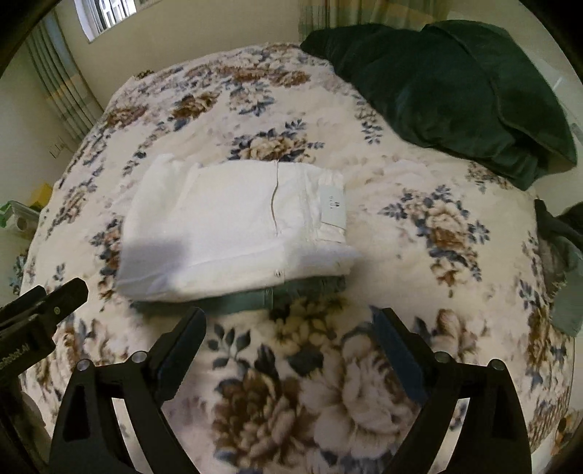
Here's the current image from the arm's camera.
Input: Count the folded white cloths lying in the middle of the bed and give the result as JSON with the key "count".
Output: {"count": 1}
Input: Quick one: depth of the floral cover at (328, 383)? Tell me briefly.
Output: 8.7 in.
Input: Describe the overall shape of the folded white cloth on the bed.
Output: The folded white cloth is roughly rectangular.
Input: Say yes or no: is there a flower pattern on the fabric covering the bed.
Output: Yes, the fabric covering the bed has a flower pattern.
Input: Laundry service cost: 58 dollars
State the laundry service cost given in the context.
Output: The laundry service cost is 58 dollars.
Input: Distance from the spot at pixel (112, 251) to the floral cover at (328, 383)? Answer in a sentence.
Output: I get 15.8 in.
